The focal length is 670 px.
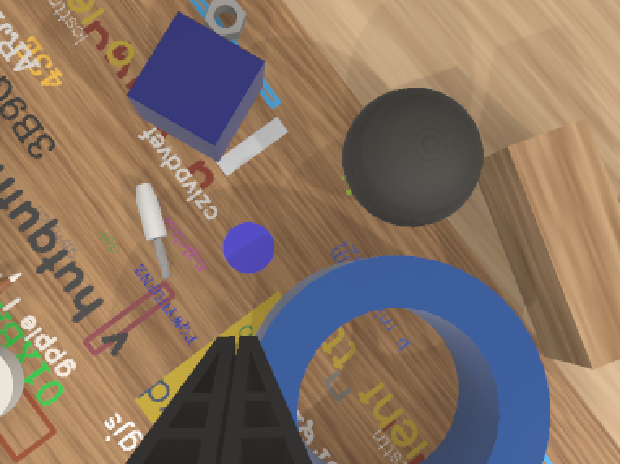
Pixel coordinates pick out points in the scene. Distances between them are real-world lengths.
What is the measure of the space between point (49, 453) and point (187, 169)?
0.135m

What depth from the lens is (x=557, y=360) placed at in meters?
0.306

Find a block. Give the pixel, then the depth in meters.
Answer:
[197,86], 0.258 meters

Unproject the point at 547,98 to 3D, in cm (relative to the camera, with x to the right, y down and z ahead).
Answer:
(11.0, -6.2, 31.4)

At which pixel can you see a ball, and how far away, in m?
[413,156], 0.247 m

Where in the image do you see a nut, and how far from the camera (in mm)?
[231, 8], 295 mm

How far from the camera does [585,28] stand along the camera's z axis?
1.042 ft

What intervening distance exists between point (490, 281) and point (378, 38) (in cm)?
12.2

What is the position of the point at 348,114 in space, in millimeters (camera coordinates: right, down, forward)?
(17, -53, 303)

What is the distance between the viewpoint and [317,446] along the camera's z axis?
0.959 ft

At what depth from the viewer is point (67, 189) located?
0.947 feet

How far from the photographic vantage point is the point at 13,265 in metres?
0.284

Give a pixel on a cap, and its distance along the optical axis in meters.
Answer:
(249, 247), 0.268 meters

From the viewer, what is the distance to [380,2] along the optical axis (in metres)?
0.309

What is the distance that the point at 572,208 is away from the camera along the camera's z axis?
26.7 centimetres

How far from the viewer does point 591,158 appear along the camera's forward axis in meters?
0.269

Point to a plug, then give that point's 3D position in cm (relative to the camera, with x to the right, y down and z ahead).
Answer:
(153, 224), at (-6.7, -0.3, 28.3)
